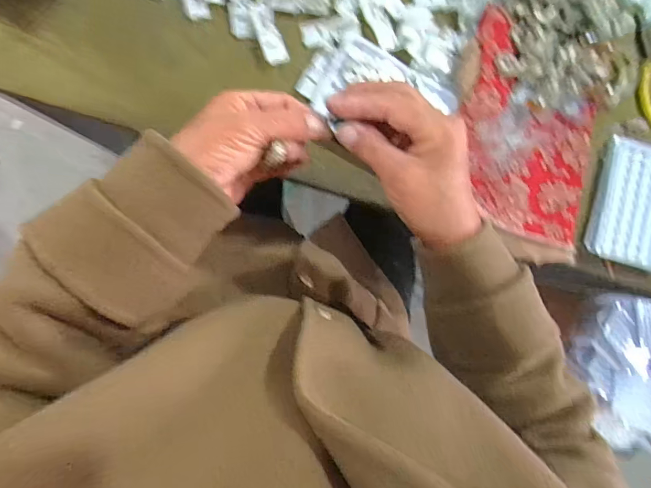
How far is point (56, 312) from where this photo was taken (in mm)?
235

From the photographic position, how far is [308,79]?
0.38m

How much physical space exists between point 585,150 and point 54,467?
1.667 feet

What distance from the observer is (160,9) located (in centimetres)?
36.1

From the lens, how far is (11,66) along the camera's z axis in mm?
346

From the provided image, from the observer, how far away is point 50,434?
16.7 centimetres

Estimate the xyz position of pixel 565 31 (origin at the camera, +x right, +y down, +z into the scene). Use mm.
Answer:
(244, -216, 408)

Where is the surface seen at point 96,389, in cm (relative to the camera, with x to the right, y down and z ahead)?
(-10.9, 6.9, 19.2)

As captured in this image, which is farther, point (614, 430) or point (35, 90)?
point (614, 430)

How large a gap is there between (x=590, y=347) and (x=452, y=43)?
765mm

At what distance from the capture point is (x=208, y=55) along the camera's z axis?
372 millimetres

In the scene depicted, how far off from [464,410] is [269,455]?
4.75 inches

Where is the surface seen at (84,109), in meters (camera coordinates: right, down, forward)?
(-0.221, -0.123, 0.359)

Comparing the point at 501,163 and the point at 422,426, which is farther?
the point at 501,163

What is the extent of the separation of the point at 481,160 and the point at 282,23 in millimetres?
238

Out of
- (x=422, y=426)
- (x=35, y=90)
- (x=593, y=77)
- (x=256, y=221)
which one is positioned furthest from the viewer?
(x=256, y=221)

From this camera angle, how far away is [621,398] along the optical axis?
0.86 metres

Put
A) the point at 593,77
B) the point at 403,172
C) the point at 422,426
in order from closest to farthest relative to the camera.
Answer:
1. the point at 422,426
2. the point at 403,172
3. the point at 593,77

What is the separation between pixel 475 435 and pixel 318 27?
0.36 meters

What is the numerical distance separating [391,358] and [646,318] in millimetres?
878

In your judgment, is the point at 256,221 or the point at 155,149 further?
the point at 256,221

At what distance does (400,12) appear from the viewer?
0.40m

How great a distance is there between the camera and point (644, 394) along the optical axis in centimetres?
86.3
